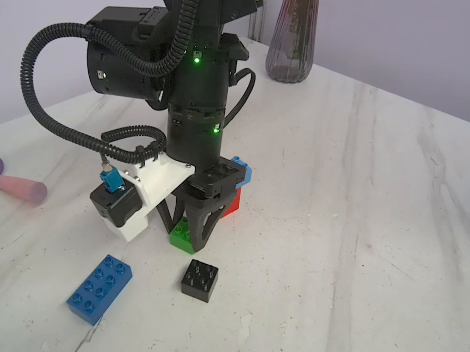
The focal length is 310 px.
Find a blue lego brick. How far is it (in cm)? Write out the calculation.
Position in the image: (89, 302)
Edge pixels: (87, 278), (114, 299)
Apparent span = sqrt((114 - 87)^2 + (299 - 278)^2) = 34 px
Physical span: about 3.5 cm
Depth = focal length * physical span / apparent span = 310 * 3.5 / 34 = 31.9 cm
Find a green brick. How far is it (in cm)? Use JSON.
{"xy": [179, 237], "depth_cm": 37.6}
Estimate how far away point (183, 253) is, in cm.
38.2
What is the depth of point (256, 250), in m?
0.387
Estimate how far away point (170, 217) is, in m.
0.369
